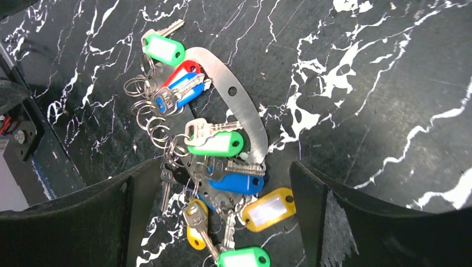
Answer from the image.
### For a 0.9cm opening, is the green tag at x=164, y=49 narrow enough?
no

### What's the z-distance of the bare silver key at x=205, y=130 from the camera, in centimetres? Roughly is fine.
about 20cm

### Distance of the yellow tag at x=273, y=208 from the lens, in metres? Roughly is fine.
about 0.18m

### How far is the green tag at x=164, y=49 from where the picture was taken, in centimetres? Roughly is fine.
about 22cm

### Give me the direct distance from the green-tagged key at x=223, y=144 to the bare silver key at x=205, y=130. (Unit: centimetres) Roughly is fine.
about 2cm

